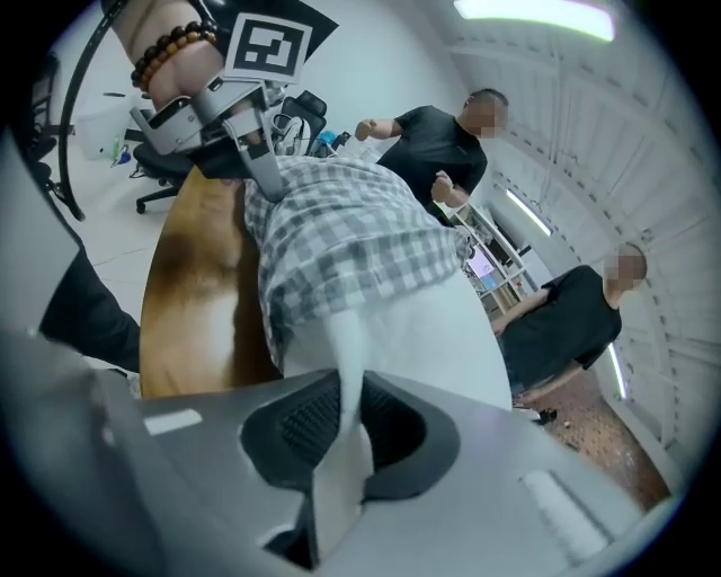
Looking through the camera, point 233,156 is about 14.1 centimetres away.
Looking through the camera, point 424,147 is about 68.5 centimetres away.
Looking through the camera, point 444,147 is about 66.6 centimetres away.
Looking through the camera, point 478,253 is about 281.2 centimetres away.
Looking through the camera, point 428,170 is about 73.2 centimetres away.
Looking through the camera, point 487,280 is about 262.6 centimetres away.
